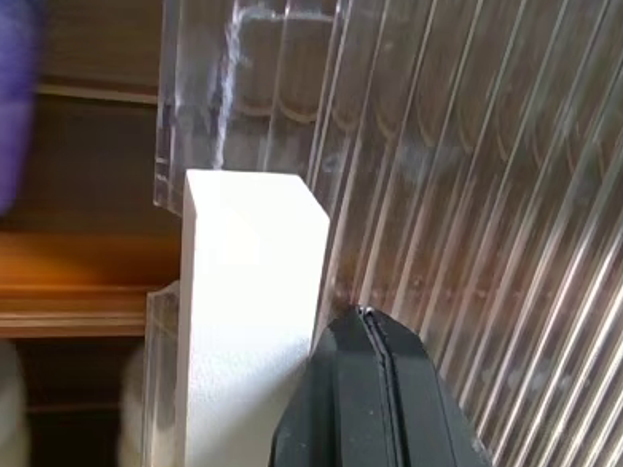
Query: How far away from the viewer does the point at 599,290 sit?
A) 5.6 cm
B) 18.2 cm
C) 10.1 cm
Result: B) 18.2 cm
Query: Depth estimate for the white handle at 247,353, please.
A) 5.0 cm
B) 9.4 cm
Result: B) 9.4 cm
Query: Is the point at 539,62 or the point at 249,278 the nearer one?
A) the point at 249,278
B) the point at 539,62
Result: A) the point at 249,278
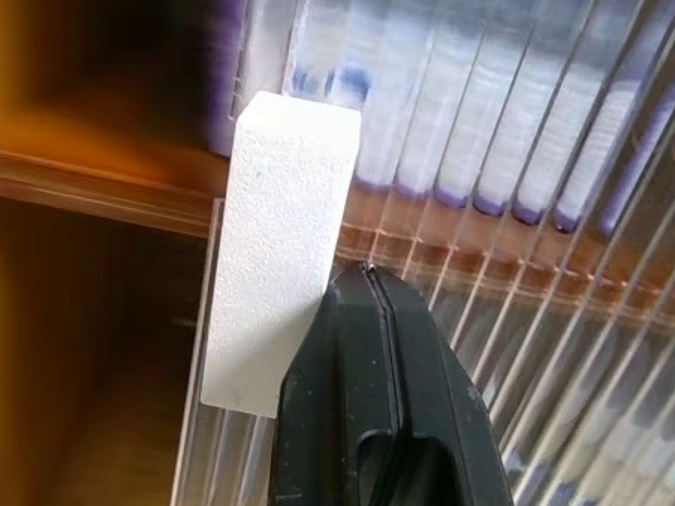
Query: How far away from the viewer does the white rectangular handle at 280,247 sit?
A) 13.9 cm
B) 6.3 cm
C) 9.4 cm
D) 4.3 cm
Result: C) 9.4 cm
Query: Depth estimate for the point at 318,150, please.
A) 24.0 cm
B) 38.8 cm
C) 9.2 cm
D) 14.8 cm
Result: C) 9.2 cm
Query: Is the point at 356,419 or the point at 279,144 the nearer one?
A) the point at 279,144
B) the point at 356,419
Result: B) the point at 356,419
